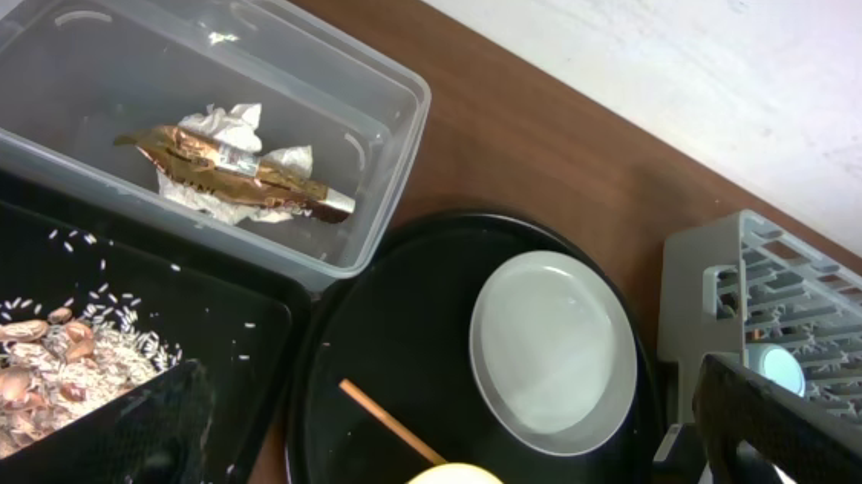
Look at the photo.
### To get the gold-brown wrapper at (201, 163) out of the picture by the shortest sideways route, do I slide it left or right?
left

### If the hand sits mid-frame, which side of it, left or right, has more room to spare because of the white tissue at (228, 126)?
right

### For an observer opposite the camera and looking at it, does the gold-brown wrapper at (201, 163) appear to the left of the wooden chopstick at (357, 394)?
no

